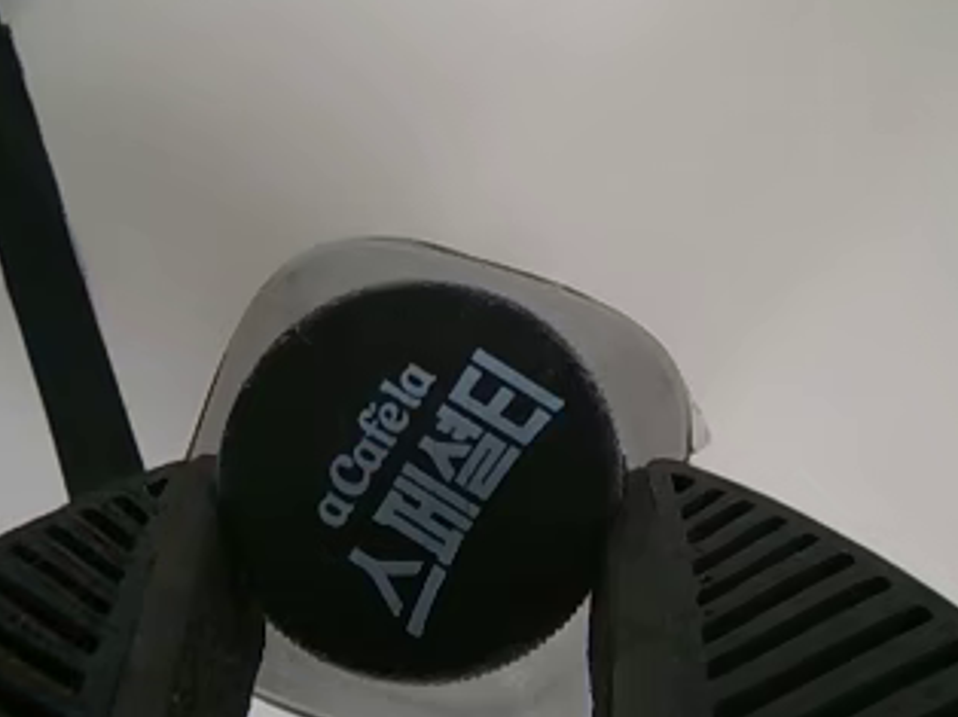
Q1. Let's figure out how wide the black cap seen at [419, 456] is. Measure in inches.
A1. about 1.4 in

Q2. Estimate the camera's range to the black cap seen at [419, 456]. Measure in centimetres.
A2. about 11.0 cm

